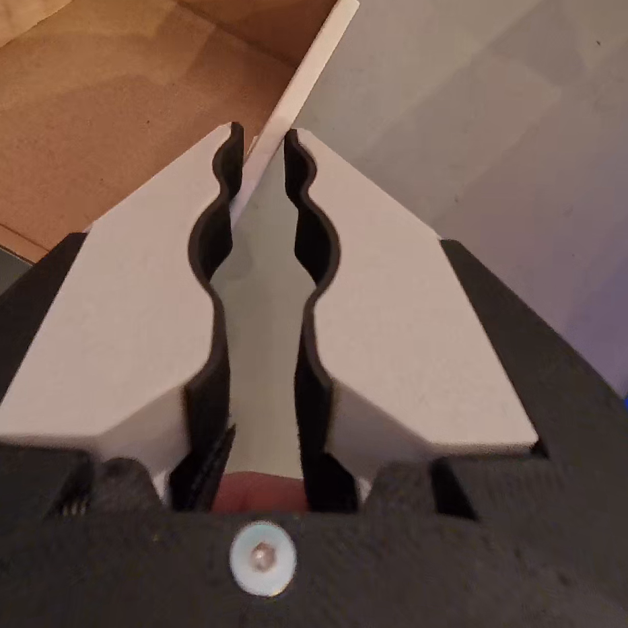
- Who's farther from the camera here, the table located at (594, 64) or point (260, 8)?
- Of the table located at (594, 64) and point (260, 8), the one farther from the camera is the table located at (594, 64).
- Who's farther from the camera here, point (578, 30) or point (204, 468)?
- Of point (578, 30) and point (204, 468), the one farther from the camera is point (578, 30).
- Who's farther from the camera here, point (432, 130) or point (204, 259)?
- Of point (432, 130) and point (204, 259), the one farther from the camera is point (432, 130).
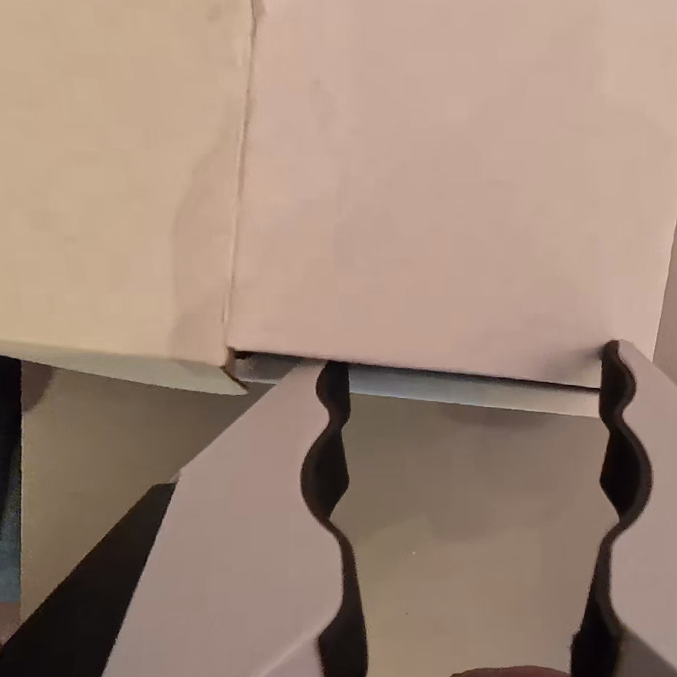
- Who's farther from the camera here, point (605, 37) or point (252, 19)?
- Of point (605, 37) and point (252, 19), the one farther from the camera is point (605, 37).
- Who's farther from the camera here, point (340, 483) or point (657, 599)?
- Of point (340, 483) and point (657, 599), the one farther from the camera is point (340, 483).
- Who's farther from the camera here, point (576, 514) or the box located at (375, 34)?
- Of point (576, 514) and the box located at (375, 34), the one farther from the camera is point (576, 514).
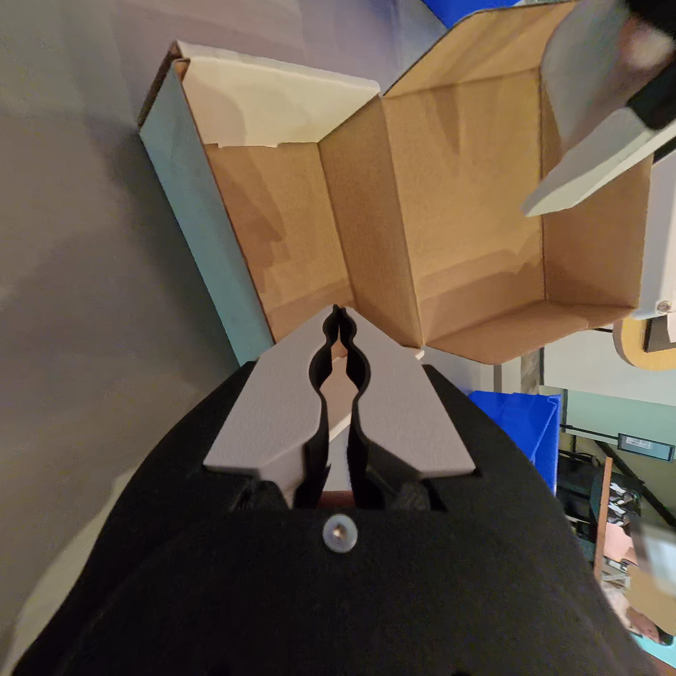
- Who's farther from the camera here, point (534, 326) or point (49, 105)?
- Of point (534, 326) and point (49, 105), the one farther from the camera is point (534, 326).
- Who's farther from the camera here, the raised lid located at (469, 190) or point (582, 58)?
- Of the raised lid located at (469, 190) and point (582, 58), the one farther from the camera is the raised lid located at (469, 190).
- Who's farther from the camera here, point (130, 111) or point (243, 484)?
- Of point (130, 111) and point (243, 484), the one farther from the camera is point (130, 111).
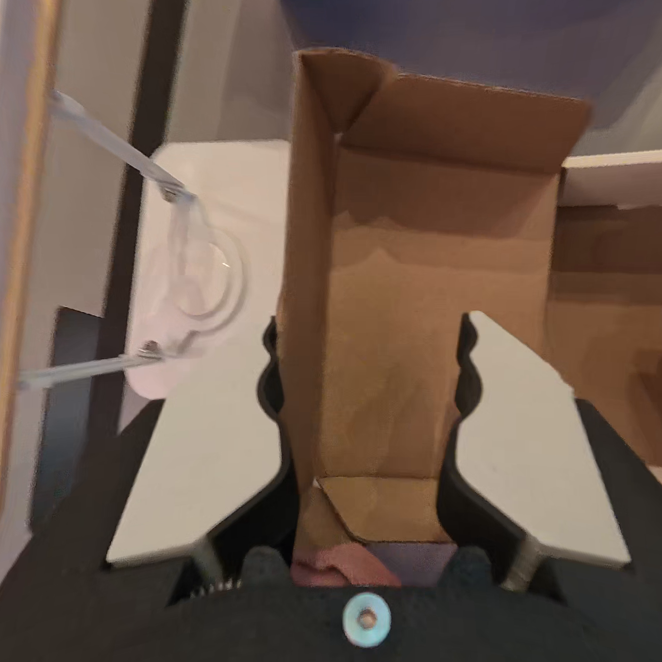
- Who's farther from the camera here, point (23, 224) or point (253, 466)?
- Of point (23, 224) and point (253, 466), the one farther from the camera is point (23, 224).
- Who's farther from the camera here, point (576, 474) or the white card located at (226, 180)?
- Of point (576, 474) and the white card located at (226, 180), the one farther from the camera is the white card located at (226, 180).
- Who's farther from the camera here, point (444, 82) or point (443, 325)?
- Of point (444, 82) and point (443, 325), the one farther from the camera is point (443, 325).
